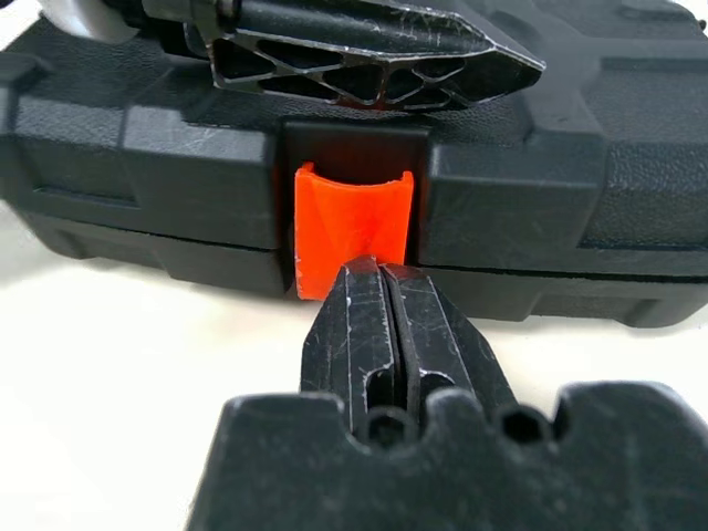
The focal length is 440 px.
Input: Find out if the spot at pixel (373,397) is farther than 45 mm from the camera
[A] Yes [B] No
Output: A
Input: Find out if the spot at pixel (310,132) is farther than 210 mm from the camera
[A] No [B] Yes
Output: A
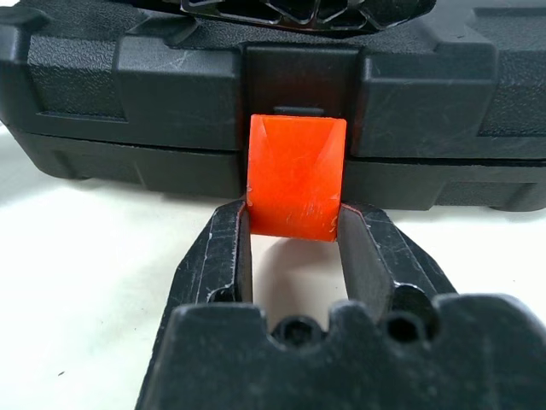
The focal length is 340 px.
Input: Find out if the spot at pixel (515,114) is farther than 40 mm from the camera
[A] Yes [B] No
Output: A
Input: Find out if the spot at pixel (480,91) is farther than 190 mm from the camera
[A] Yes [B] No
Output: B
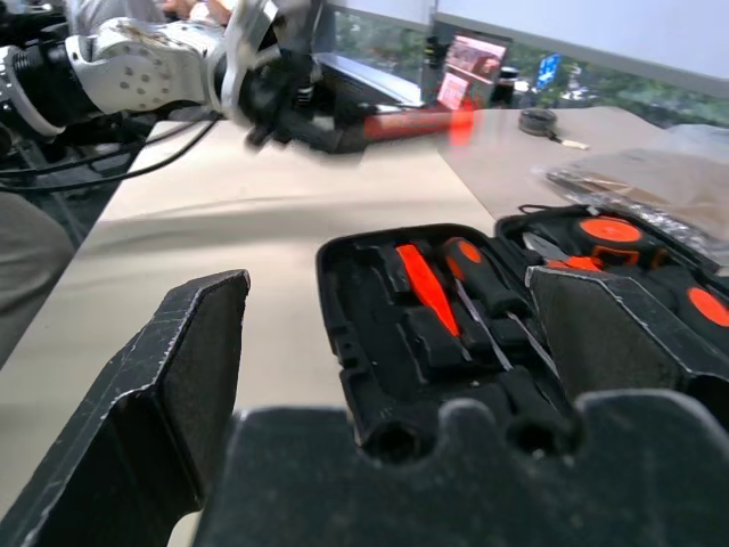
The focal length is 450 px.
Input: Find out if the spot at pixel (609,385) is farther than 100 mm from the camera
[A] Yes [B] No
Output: B
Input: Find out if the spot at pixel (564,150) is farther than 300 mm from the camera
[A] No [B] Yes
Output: B
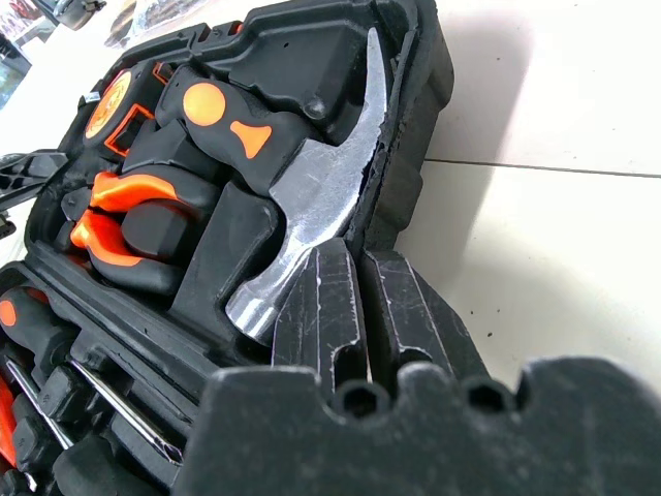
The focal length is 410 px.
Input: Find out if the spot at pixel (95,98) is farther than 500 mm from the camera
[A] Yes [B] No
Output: B
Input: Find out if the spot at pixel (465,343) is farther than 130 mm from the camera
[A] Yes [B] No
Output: B
